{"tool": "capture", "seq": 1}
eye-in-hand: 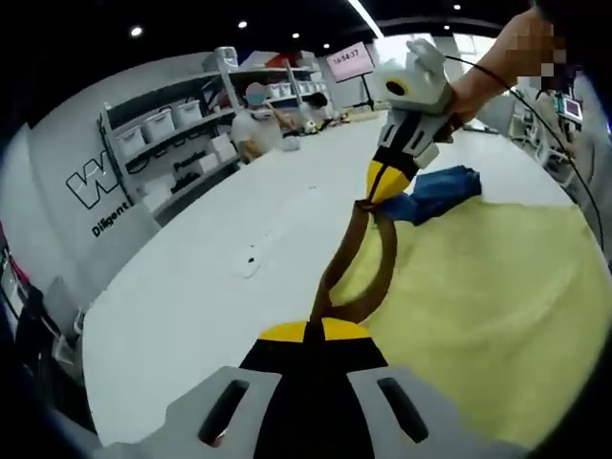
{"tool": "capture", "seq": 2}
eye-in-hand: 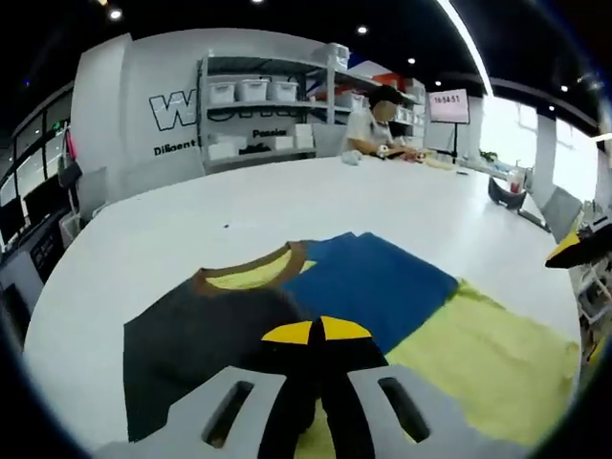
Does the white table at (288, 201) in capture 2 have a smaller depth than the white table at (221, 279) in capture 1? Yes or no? no
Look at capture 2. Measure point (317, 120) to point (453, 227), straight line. 301.7 cm
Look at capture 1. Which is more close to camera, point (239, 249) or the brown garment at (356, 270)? the brown garment at (356, 270)
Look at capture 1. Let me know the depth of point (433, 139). 16.7 cm
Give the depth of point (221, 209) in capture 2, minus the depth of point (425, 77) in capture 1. 28.1 cm
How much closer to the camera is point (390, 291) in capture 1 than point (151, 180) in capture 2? 54.5 cm
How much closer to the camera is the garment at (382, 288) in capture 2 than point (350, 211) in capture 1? 12.8 cm
